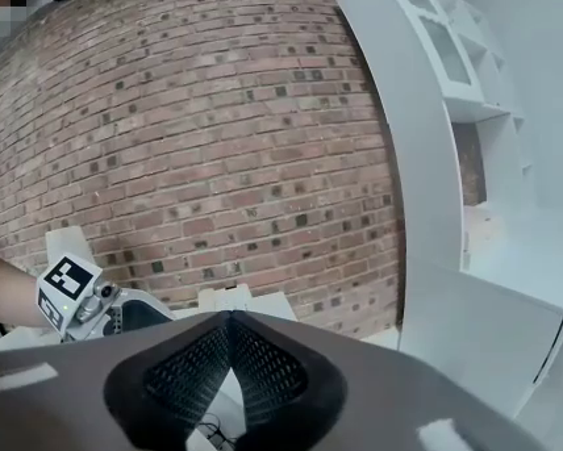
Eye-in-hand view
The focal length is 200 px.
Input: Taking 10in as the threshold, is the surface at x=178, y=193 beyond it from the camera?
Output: Yes
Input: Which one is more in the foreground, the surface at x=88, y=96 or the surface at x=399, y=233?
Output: surface at x=88, y=96
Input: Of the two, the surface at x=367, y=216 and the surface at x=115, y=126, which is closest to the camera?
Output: surface at x=115, y=126
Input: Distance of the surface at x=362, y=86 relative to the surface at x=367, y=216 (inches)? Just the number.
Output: 20.8
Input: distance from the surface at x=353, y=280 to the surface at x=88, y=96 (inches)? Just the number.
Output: 50.8
